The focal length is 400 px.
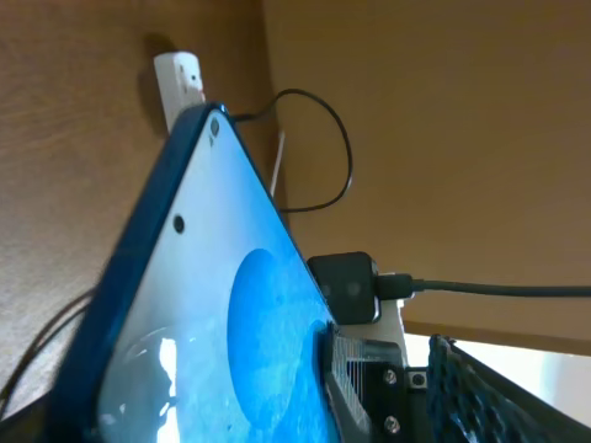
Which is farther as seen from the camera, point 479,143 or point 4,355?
point 479,143

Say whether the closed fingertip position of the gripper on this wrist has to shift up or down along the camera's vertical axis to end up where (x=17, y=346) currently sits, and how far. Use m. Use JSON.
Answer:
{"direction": "down", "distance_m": 0.053}

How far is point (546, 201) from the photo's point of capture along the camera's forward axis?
2.413 feet

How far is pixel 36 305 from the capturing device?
0.284 m

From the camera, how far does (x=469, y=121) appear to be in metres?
0.722

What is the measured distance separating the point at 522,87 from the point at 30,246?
74.0 centimetres

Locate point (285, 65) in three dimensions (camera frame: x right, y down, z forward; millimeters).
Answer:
(-21, -307, 788)

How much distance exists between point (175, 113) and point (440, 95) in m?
0.496

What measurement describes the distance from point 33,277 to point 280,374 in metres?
0.250

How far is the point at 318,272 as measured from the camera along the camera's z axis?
0.250 meters

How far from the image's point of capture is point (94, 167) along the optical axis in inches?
13.34

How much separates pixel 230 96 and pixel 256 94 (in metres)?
0.115

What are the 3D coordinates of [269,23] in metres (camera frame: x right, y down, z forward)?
(-0.051, -0.380, 0.765)

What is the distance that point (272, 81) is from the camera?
798 millimetres

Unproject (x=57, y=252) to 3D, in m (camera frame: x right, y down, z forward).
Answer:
(-0.183, 0.024, 0.302)

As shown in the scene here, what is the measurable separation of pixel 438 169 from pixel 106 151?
60.9 cm

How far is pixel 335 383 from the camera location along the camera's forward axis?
0.484ft

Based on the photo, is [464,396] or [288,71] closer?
[464,396]

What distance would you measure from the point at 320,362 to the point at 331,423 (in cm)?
2.4

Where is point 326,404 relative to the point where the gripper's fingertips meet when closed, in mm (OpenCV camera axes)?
(14, 34, 54)

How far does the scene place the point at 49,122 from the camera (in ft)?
0.974

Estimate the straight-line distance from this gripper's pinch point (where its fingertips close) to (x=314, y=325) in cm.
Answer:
5.6

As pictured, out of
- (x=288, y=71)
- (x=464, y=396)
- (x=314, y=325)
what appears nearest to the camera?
(x=464, y=396)

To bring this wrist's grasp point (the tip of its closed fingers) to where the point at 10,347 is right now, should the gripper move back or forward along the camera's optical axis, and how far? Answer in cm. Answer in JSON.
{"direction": "forward", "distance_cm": 16.9}

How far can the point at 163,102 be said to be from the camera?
0.436 m

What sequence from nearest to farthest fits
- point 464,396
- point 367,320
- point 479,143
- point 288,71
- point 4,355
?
point 464,396 < point 367,320 < point 4,355 < point 479,143 < point 288,71

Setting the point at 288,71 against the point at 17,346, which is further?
the point at 288,71
